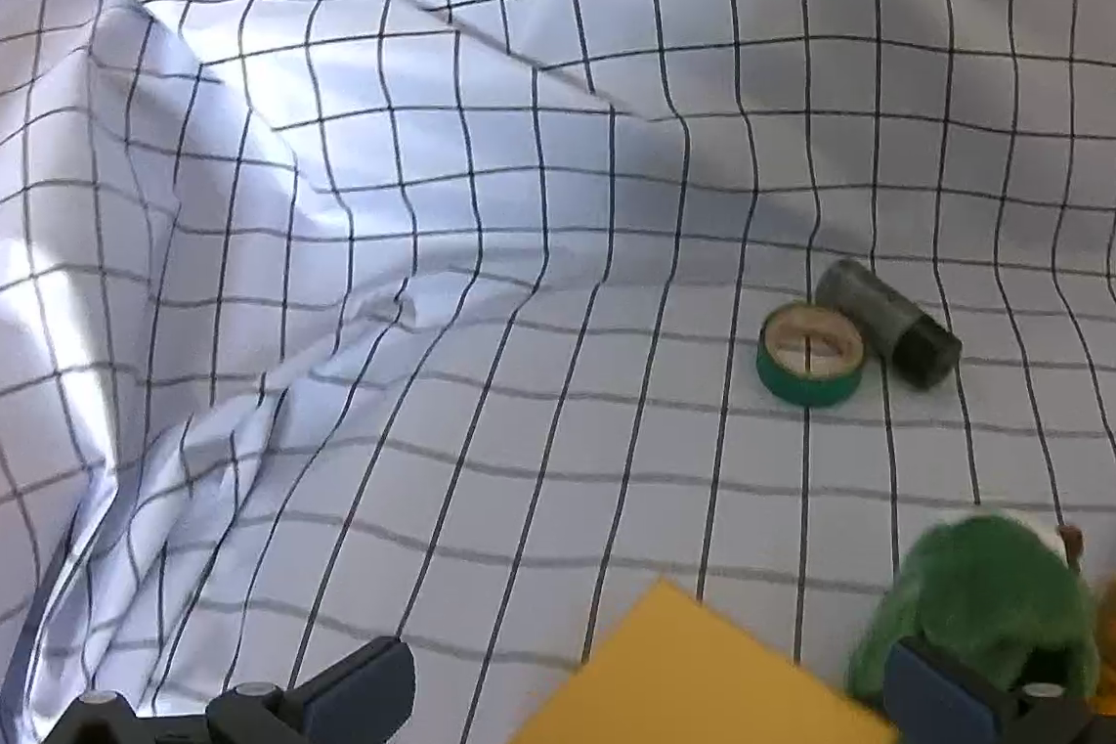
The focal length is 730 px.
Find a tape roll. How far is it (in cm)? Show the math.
Location: (806, 350)
Endpoints: (758, 345), (862, 366)
Size in pixels = √((862 - 758)² + (366 - 345)²) = 106 px
Real size ≈ 4.4 cm
Distance from the camera = focal length × real size / size in pixels = 730 × 4.4 / 106 = 30.3 cm
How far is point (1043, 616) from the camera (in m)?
0.16
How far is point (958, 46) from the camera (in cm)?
27.3
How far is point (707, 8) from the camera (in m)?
0.27
